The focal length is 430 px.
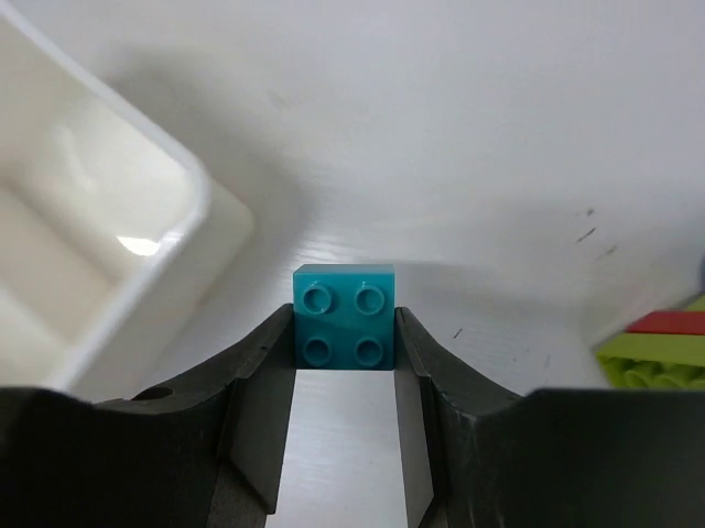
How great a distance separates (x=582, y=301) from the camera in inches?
8.43

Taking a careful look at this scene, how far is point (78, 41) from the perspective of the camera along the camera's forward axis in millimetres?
227

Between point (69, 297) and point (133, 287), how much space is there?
0.13 metres

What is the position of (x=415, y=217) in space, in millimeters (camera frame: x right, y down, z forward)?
(27, -22, 219)

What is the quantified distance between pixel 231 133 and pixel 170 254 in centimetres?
11.2

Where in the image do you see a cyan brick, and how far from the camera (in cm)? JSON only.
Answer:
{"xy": [344, 314], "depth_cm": 13.4}

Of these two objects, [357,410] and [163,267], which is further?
[357,410]

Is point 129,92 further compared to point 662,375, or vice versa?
point 129,92

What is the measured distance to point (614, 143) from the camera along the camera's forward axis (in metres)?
0.21

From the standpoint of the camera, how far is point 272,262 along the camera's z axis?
0.22 metres

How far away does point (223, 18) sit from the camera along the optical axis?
0.731 ft

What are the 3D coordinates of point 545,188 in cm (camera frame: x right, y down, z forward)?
(9.1, -3.6, 21.4)

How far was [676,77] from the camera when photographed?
21.0 cm

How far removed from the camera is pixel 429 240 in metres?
0.22

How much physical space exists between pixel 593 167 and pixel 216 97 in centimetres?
19.5

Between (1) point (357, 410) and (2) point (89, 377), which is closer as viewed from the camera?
(2) point (89, 377)

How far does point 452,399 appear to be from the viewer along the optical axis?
72 mm

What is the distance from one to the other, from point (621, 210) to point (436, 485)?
0.20 meters
